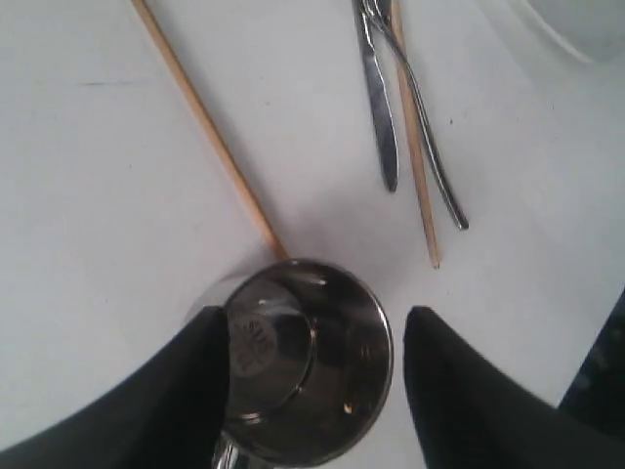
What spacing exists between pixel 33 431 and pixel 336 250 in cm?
17.5

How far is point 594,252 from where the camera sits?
0.39 meters

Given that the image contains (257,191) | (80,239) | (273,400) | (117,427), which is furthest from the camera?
(257,191)

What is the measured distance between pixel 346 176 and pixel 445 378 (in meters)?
0.23

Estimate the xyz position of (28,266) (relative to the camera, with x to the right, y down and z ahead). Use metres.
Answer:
(-0.132, 0.025, 0.227)

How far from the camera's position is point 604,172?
41.7 centimetres

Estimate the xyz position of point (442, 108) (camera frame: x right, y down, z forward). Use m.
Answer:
(0.097, -0.076, 0.354)

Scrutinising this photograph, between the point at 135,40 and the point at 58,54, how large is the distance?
0.04 metres

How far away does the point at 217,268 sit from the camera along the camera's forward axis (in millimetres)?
262

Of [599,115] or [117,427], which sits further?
[599,115]

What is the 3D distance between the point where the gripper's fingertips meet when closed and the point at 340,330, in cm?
13.2

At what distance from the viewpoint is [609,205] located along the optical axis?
41.2 centimetres

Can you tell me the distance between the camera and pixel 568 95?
1.372 feet

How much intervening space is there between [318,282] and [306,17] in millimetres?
186

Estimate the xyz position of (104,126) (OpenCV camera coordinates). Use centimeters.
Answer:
(-10.8, -4.5, 25.3)

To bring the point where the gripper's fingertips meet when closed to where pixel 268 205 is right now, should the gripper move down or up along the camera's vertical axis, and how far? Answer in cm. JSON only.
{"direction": "up", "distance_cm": 3.6}

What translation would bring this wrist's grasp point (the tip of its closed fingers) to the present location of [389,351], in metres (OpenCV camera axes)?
(0.032, 0.028, 0.088)

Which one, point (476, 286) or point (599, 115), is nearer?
point (476, 286)

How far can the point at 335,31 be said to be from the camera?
327 mm

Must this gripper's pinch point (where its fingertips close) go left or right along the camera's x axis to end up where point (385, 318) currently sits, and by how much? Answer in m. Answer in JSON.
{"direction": "right", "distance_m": 0.031}

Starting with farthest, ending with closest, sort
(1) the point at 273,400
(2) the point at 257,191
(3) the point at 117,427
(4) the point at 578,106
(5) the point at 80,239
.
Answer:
(4) the point at 578,106
(2) the point at 257,191
(1) the point at 273,400
(5) the point at 80,239
(3) the point at 117,427

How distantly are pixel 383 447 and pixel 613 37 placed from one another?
43.2cm

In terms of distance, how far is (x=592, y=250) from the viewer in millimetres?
391

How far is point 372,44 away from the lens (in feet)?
1.10

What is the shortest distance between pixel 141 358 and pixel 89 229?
0.225 feet

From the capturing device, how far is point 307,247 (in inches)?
11.29

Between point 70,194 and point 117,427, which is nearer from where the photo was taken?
point 117,427
